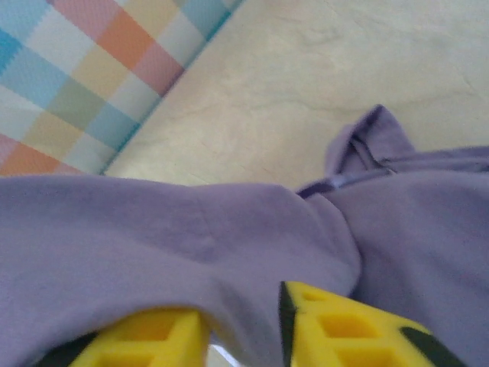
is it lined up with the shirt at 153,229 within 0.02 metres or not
no

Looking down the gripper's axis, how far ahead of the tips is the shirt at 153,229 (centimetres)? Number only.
2.5

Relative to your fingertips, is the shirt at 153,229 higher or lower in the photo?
higher

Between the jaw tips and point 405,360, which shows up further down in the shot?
point 405,360

